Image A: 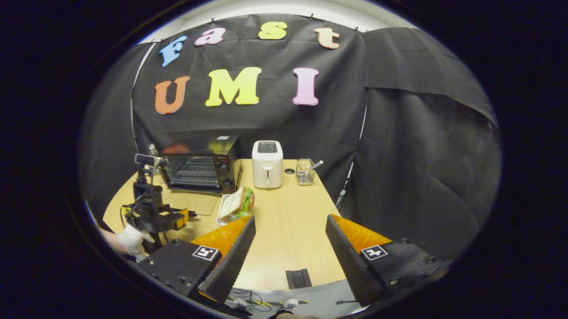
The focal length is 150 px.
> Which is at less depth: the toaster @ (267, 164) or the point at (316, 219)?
the point at (316, 219)
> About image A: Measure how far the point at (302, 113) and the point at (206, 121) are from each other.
644 mm
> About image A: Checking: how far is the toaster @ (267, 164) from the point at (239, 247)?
467 mm
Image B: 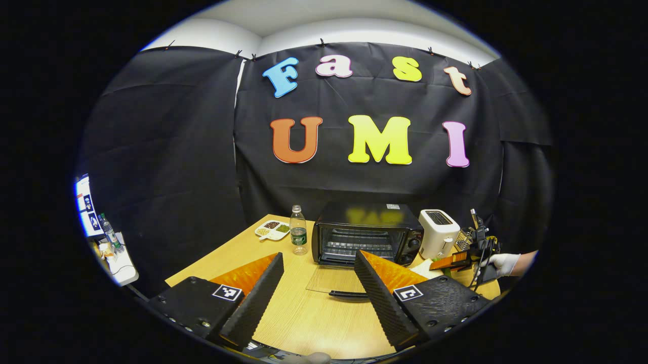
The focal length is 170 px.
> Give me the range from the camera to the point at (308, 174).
868 mm
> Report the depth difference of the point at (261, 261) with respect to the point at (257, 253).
-414 mm
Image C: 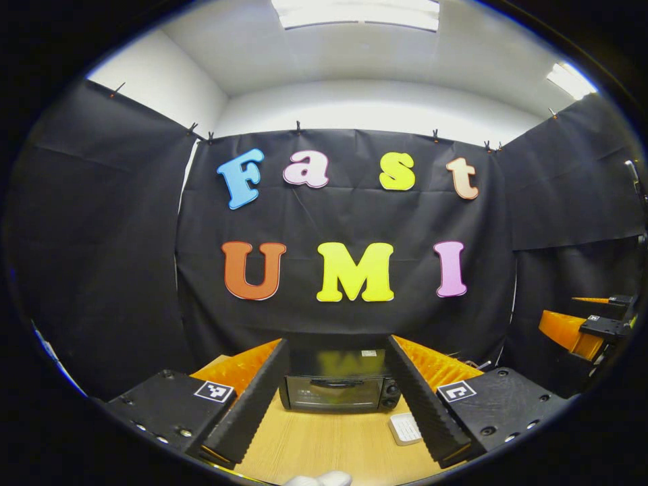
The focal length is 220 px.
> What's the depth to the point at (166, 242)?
828 mm
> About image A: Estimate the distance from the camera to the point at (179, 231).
320 mm
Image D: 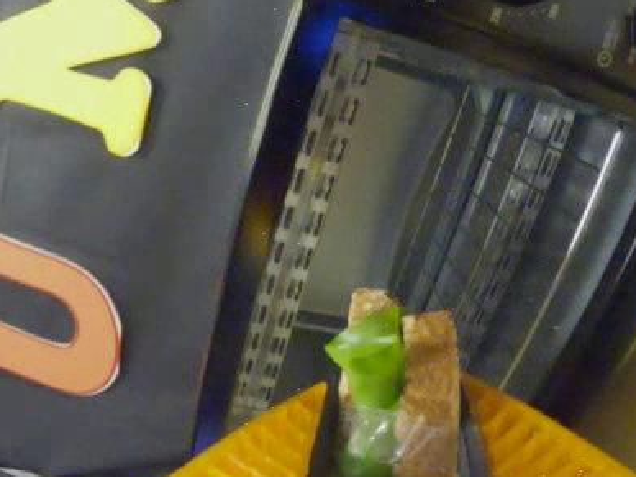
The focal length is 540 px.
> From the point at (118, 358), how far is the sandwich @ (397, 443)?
771 mm
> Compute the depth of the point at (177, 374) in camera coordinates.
795 mm
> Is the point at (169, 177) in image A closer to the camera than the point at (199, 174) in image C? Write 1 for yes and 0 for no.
1
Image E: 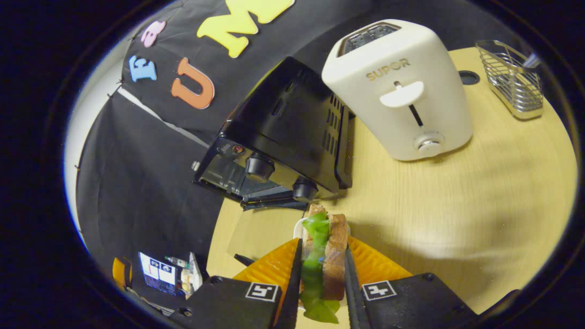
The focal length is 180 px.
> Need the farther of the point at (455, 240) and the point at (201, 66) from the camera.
the point at (201, 66)
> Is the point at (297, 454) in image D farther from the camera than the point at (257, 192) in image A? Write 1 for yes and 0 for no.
0
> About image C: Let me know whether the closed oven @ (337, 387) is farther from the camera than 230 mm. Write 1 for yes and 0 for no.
1
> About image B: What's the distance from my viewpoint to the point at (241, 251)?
532 mm
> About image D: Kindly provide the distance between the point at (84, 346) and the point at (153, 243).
261 mm
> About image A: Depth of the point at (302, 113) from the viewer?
858 mm
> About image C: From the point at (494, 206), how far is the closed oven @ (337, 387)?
1177 mm
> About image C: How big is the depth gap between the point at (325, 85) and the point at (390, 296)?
478 mm
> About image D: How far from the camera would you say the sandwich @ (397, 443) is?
115 mm
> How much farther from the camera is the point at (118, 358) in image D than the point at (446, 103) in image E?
685 mm
